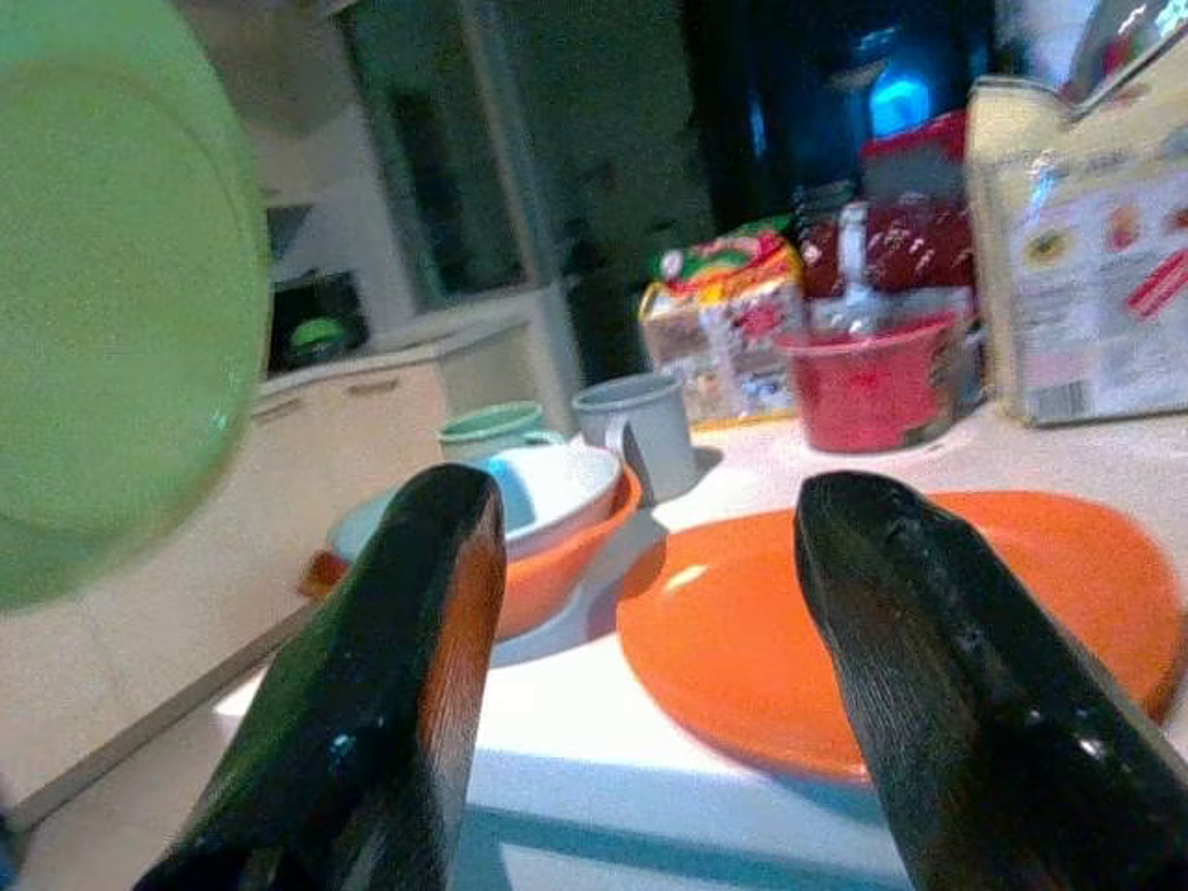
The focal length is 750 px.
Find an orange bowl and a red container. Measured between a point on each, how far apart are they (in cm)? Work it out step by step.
Orange bowl: at (542, 580), depth: about 33.8 cm
Red container: at (873, 394), depth: about 50.9 cm
Gap in the image plane: about 23.3 cm
Depth gap = 50.9 - 33.8 = 17.1 cm
Distance = sqrt(gap in the image plane^2 + depth gap^2) = sqrt(23.3^2 + 17.1^2) = 28.9 cm
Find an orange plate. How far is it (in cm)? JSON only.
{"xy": [1090, 567], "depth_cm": 30.8}
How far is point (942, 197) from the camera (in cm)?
57.8
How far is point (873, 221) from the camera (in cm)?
58.1
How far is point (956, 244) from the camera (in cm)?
55.1
